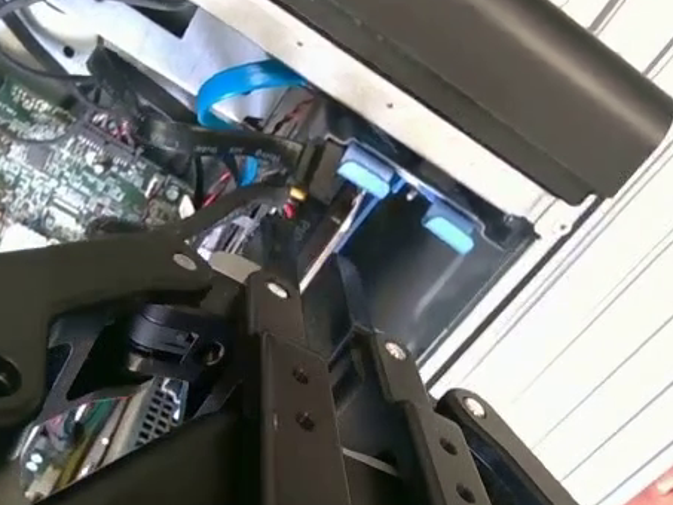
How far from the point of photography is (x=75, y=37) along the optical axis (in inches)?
11.51

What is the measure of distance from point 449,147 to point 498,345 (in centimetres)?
25.8

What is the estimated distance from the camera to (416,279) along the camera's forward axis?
0.24 meters

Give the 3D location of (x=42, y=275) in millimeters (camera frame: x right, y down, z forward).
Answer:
(-45, 3, 85)

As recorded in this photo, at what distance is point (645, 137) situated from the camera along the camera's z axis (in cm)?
16.7

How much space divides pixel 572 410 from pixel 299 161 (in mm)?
334

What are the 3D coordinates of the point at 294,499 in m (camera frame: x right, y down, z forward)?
(-0.005, 0.029, 0.068)

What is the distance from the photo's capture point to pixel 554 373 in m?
0.40

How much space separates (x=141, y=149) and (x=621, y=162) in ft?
0.75

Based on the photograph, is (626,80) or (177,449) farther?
(626,80)

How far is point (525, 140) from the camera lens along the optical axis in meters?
0.16

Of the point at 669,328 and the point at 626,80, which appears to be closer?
the point at 626,80

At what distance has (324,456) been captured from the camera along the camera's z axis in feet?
0.26

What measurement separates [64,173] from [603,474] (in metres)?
0.42

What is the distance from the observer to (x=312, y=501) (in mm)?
70

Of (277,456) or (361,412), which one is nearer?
(277,456)

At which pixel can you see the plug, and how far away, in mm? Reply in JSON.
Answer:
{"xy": [320, 173], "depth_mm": 166}

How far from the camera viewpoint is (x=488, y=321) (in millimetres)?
192
